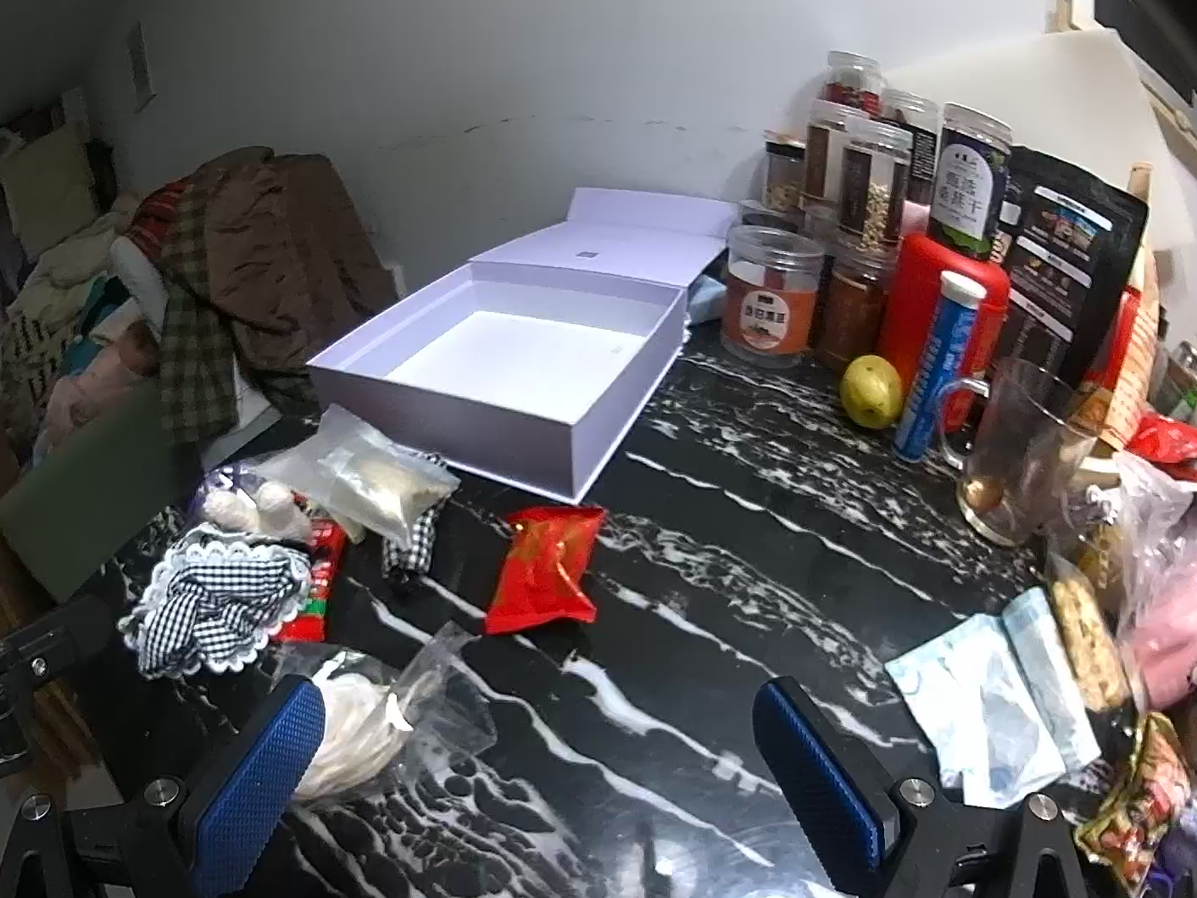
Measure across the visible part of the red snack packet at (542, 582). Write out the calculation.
True size: about 6.1 cm
Endpoints: (539, 625), (550, 506)
Size in pixels = sqrt((550 - 539)^2 + (625 - 506)^2) = 120 px
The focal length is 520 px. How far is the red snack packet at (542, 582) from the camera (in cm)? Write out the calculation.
Depth = focal length * true size / size in pixels = 520 * 6.1 / 120 = 26.4 cm
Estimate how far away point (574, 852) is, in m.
0.177
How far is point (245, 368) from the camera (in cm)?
76.9
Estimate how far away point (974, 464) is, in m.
0.271
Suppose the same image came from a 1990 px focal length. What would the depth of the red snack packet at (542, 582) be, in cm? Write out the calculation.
Depth = focal length * true size / size in pixels = 1990 * 6.1 / 120 = 101.2 cm
